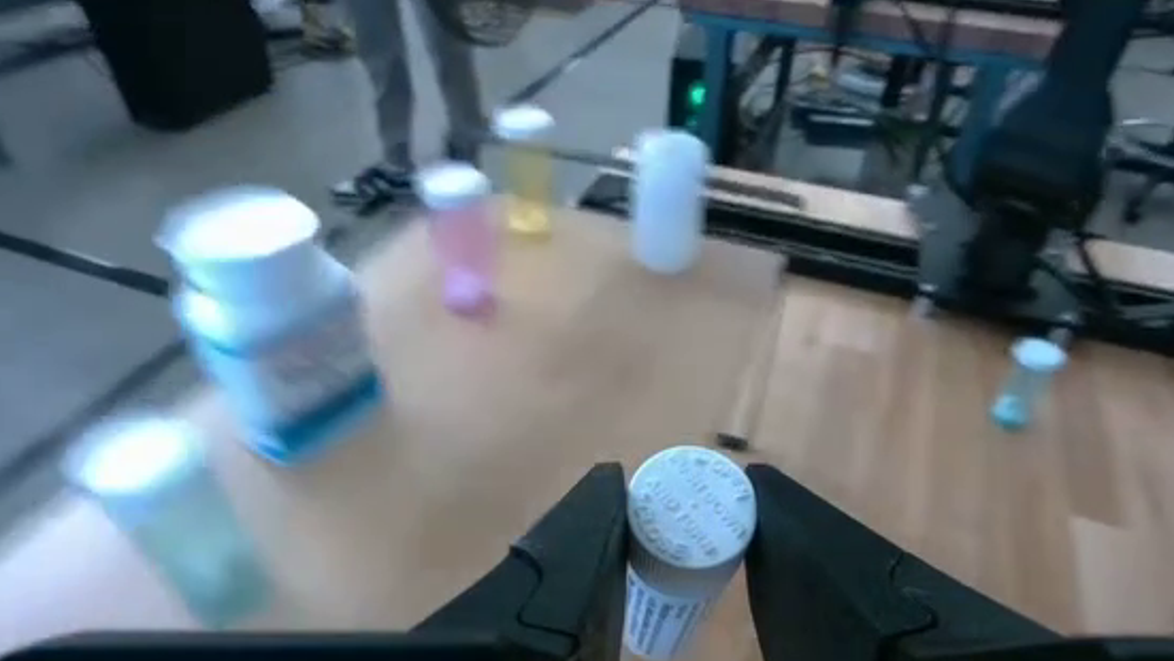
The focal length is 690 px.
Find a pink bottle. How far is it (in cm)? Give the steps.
Position in the image: (454, 188)
Edges: (449, 163), (482, 313)
Size in pixels = sqrt((482 - 449)^2 + (313 - 163)^2) = 154 px
Physical size: about 6.9 cm
Distance from the camera = focal length * physical size / size in pixels = 690 * 6.9 / 154 = 30.9 cm
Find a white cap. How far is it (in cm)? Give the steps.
Position in the image: (693, 497)
Edges: (692, 446), (692, 595)
Size in pixels = 595 - 446 = 149 px
Physical size: about 2.1 cm
Distance from the camera = focal length * physical size / size in pixels = 690 * 2.1 / 149 = 9.7 cm
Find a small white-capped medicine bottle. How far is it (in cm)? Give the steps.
Position in the image: (267, 297)
Edges: (196, 357), (350, 274)
Size in pixels = sqrt((350 - 196)^2 + (357 - 274)^2) = 175 px
Physical size: about 5.4 cm
Distance from the camera = focal length * physical size / size in pixels = 690 * 5.4 / 175 = 21.3 cm
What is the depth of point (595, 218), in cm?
38.3
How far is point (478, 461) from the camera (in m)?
0.252
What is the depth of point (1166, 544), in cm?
41.2
